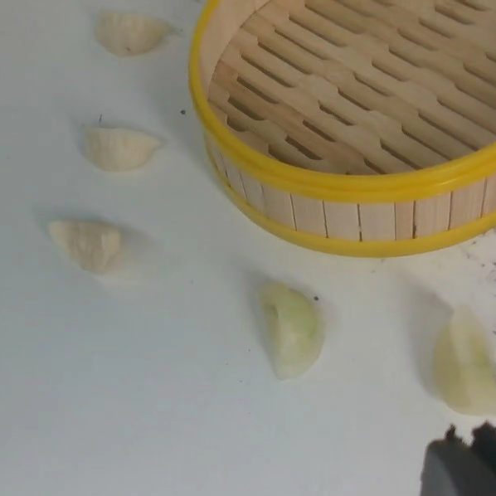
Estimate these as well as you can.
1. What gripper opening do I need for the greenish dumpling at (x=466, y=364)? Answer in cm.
About 3.0 cm, judging by the image.
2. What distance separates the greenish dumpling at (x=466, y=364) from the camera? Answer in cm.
Roughly 36.5 cm.
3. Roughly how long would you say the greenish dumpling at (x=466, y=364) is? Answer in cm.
around 4.7 cm
